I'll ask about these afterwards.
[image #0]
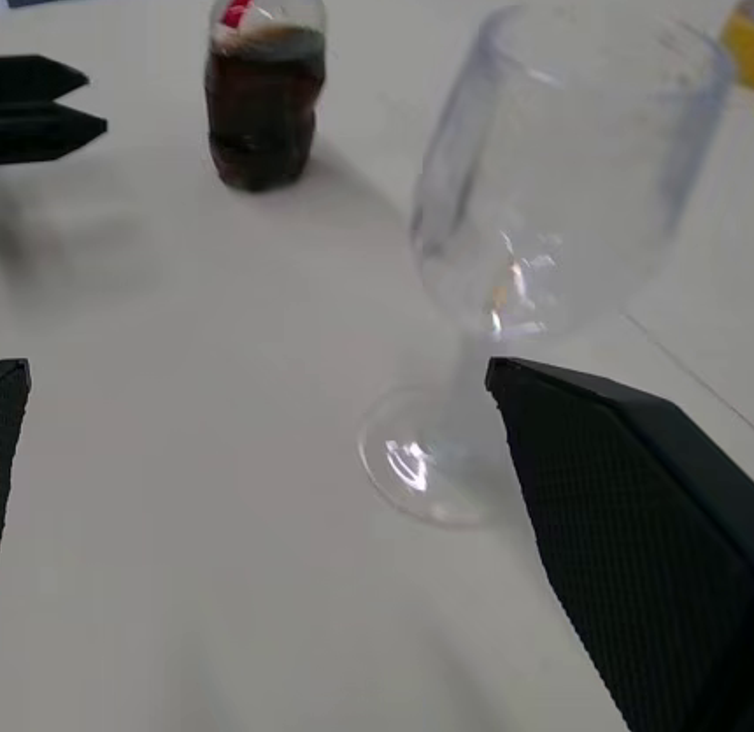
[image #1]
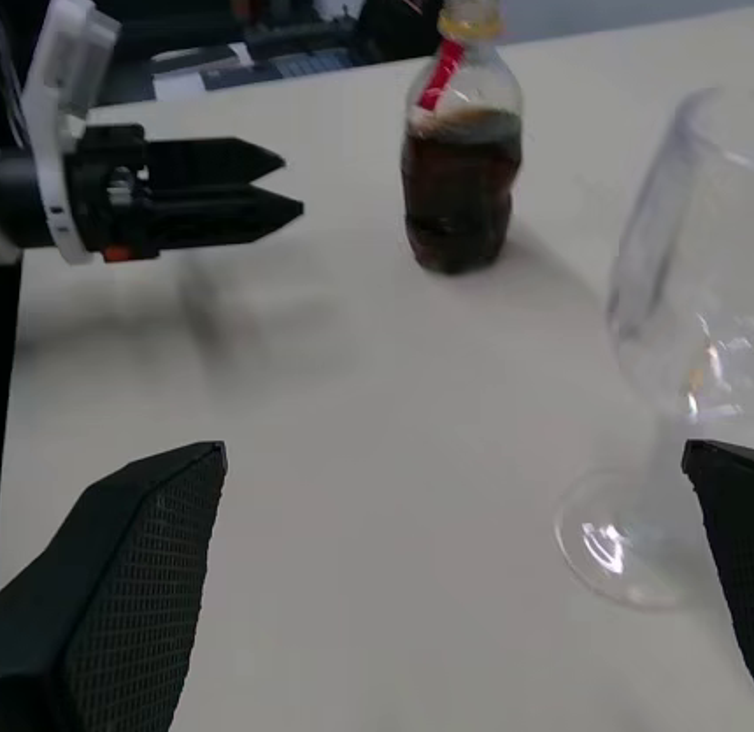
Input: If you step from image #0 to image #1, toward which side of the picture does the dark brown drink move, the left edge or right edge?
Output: right edge
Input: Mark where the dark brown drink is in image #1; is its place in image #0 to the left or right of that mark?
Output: left
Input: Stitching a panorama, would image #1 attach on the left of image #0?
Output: yes
